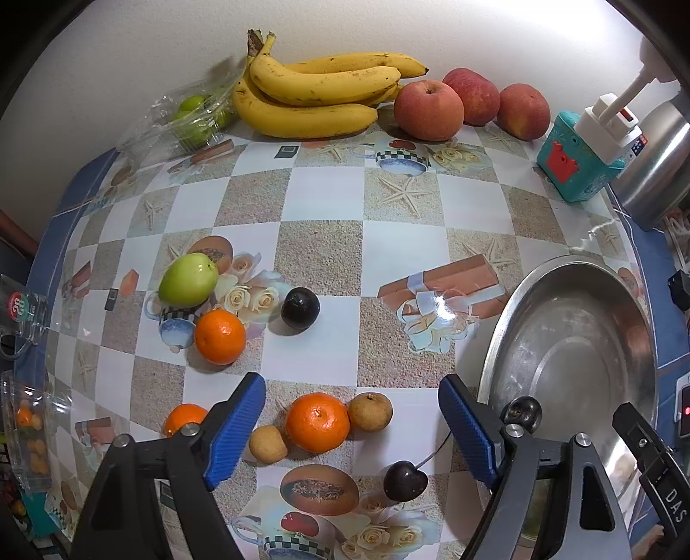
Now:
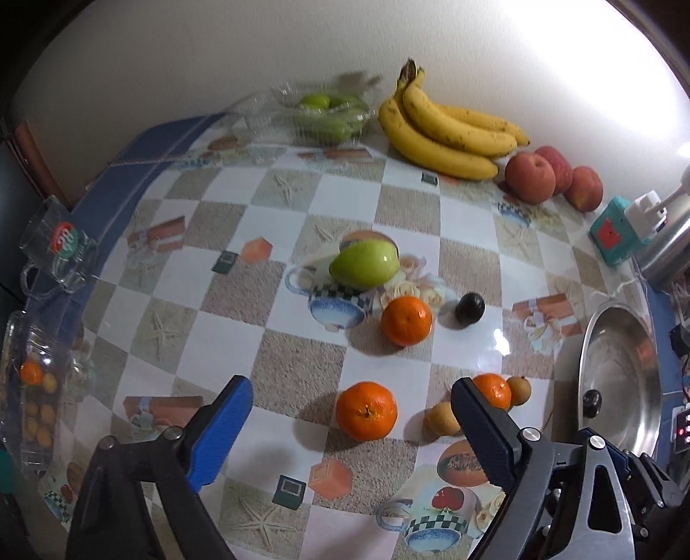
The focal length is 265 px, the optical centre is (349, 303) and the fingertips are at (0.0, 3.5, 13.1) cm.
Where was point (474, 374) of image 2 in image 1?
[311, 390]
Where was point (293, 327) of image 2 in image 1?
[150, 351]
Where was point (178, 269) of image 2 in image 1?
[88, 311]
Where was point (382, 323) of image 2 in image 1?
[197, 343]
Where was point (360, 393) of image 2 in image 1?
[178, 415]
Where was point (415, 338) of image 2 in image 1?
[229, 356]
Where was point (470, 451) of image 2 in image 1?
[318, 478]
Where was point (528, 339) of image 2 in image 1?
[404, 334]
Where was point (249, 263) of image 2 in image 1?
[124, 297]
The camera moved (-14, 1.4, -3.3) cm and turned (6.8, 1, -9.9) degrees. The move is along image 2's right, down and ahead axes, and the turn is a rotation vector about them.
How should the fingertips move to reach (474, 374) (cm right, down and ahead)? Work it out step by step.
In image 1: (311, 390)
Lens distortion: too large to triangulate
Depth: about 19.5 cm
Right of the camera: about 10.2 cm
Down from the camera: about 5.8 cm
Offset = (right, down, depth) - fingertips = (10.2, 5.8, 19.5) - (0.0, 3.5, 13.1) = (10.2, 2.3, 6.4) cm
If I closed now, would that point be between the fingertips? no
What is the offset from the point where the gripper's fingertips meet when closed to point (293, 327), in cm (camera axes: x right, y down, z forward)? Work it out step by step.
In image 1: (150, 351)
Lens distortion: too large to triangulate
Depth: about 20.7 cm
Right of the camera = (x - centre x) * depth / focal length = (293 - 349) * 20.7 / 265 = -4.4 cm
Down from the camera = (y - centre y) * depth / focal length = (327 - 303) * 20.7 / 265 = 1.9 cm
Offset = (right, down, depth) - fingertips = (-4.4, 1.9, 20.7) - (0.0, 3.5, 13.1) = (-4.4, -1.6, 7.6) cm
If I closed now, would that point be between the fingertips? no
